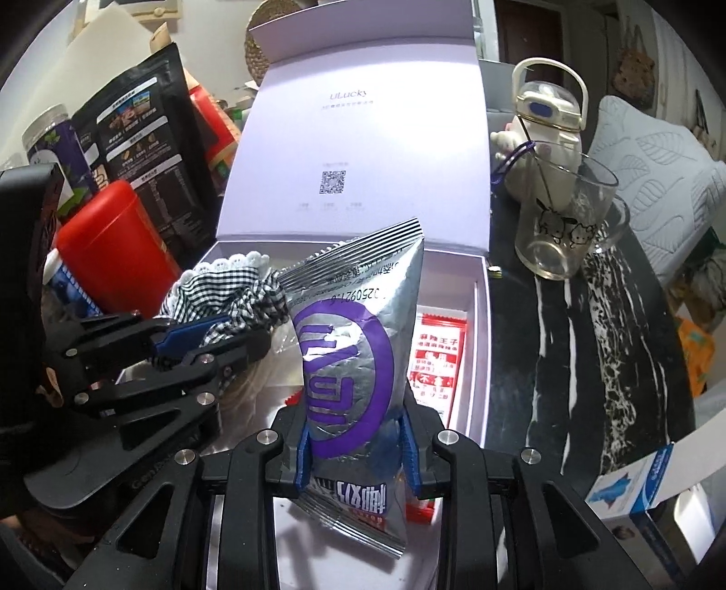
Next, the distance between the dark pouch at pixel <149, 145> and the black counter at pixel <567, 344>. Use a full sentence.
The real-world distance between the dark pouch at pixel <149, 145> and the black counter at pixel <567, 344> is approximately 43.1 cm.
Next, the distance between the open lilac box at pixel <482, 363> and pixel <483, 369>. Use a full sentence.
The real-world distance between the open lilac box at pixel <482, 363> and pixel <483, 369> is approximately 0.7 cm.
Next, the distance between pixel <373, 313> and pixel <266, 296>. Use a full sentence.
The real-world distance between pixel <373, 313> and pixel <266, 296> is approximately 8.8 cm.
Next, the distance between pixel <467, 375> and pixel <225, 465>. Use a full sentence.
The real-world distance between pixel <467, 375> and pixel <225, 465> is approximately 13.6 cm.
Next, the distance between pixel <495, 320> and pixel <340, 313>. Use a full sentence.
The real-world distance between pixel <495, 320> and pixel <340, 313> is approximately 16.0 cm.
Does the open lilac box at pixel <482, 363> fall at a range of less than 7.4 cm from the camera? (yes/no)
No.
